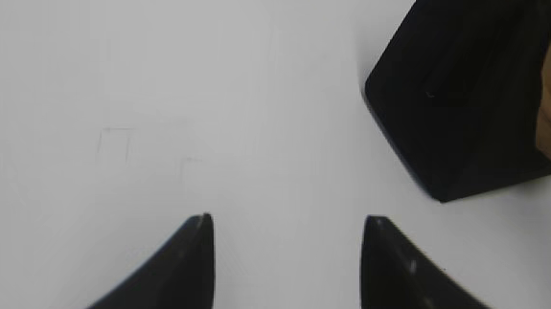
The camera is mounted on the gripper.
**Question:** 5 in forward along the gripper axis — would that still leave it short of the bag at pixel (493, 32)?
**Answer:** Yes

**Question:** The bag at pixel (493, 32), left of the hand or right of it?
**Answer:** For the bag at pixel (493, 32), it's right.

